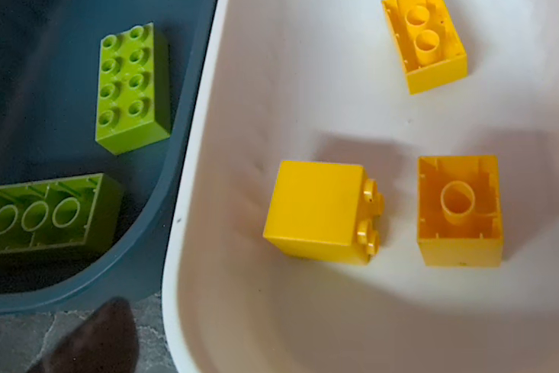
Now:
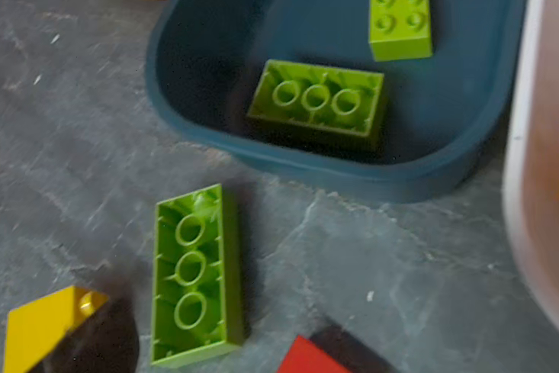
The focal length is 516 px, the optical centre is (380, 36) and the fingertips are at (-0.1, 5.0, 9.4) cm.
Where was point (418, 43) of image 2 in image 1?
[146, 129]
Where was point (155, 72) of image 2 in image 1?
out of view
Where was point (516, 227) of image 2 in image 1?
[170, 317]
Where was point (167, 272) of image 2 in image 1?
out of view
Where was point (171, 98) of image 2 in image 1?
out of view
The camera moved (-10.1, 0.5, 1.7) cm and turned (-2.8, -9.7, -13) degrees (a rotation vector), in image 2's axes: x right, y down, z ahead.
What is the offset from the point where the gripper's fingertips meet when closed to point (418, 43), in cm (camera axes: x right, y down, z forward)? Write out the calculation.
Match in image 1: (146, 129)
Lens distortion: small
Without the rotation = (146, 129) rotated by (2.8, 9.7, 13) degrees = (234, 57)
Parallax in x = 234 - 418 = -184 px
Pixels from centre = 234 - 380 = -146 px
Depth = (focal length · move right - pixels from centre · move ahead) / parallax = (516 · (-10.1) - (-146) · 1.7) / (-184) = (-5211.6 - (-248.2)) / (-184) = -4963.4 / (-184) = 27.0 cm
Right of the camera = (x - centre x) · depth / focal length = (418 - 380) · 27.0 / 516 = 2.0 cm
Down from the camera = (y - centre y) · depth / focal length = (43 - 36) · 27.0 / 516 = 0.4 cm
Offset = (right, down, depth) - fingertips = (2.0, 0.4, 27.0) - (-0.1, 5.0, 9.4) = (2.1, -4.6, 17.6) cm
Between the fingers? no
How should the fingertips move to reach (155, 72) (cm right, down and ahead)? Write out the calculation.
Match in image 1: out of view, so can't triangulate
Depth ≈ 22.8 cm
Right of the camera = (x - centre x) · depth / focal length = (155 - 380) · 22.8 / 516 = -9.9 cm
Down from the camera = (y - centre y) · depth / focal length = (72 - 36) · 22.8 / 516 = 1.6 cm
Offset = (right, down, depth) - fingertips = (-9.9, 1.6, 22.8) - (-0.1, 5.0, 9.4) = (-9.8, -3.4, 13.4) cm
Between the fingers? no
